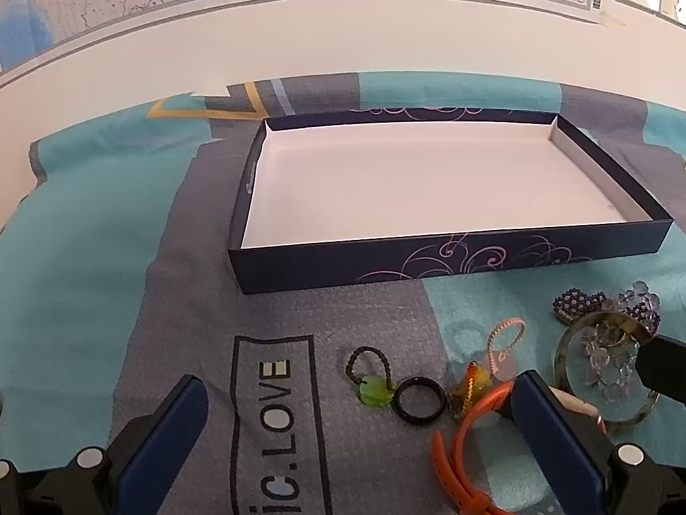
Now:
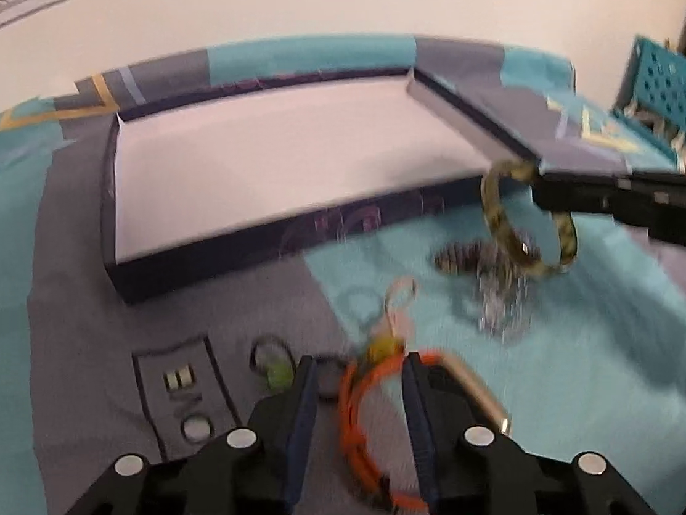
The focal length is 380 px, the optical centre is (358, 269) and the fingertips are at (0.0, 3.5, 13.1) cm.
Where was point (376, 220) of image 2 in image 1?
[501, 258]
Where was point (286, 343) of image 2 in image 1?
[387, 359]
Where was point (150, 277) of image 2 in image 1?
[270, 273]
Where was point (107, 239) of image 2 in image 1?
[236, 229]
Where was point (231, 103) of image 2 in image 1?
[378, 127]
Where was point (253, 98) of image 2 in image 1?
[399, 126]
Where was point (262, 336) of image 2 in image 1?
[365, 348]
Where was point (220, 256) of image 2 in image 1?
[343, 265]
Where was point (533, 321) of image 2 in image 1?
[638, 382]
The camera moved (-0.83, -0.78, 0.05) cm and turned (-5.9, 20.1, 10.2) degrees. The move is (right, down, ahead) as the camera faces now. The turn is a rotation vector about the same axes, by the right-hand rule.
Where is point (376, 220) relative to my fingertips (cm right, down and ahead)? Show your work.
Same point in image 1: (501, 258)
Lens distortion: too large to triangulate
Depth by eye ≈ 21.9 cm
Right of the camera = (x − centre x) × depth ÷ focal length = (376 − 358) × 21.9 ÷ 380 = 1.0 cm
Down from the camera = (y − centre y) × depth ÷ focal length = (220 − 269) × 21.9 ÷ 380 = -2.8 cm
From the fingertips = (right, down, depth) − fingertips = (1.0, -2.8, 21.9) − (0.0, 3.5, 13.1) = (1.0, -6.3, 8.8) cm
Between the fingers? no
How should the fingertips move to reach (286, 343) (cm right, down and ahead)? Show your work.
Same point in image 1: (387, 359)
Lens distortion: too large to triangulate
Depth by eye ≈ 17.2 cm
Right of the camera = (x − centre x) × depth ÷ focal length = (286 − 358) × 17.2 ÷ 380 = -3.3 cm
Down from the camera = (y − centre y) × depth ÷ focal length = (343 − 269) × 17.2 ÷ 380 = 3.3 cm
From the fingertips = (right, down, depth) − fingertips = (-3.3, 3.3, 17.2) − (0.0, 3.5, 13.1) = (-3.3, -0.2, 4.1) cm
Between the fingers? no
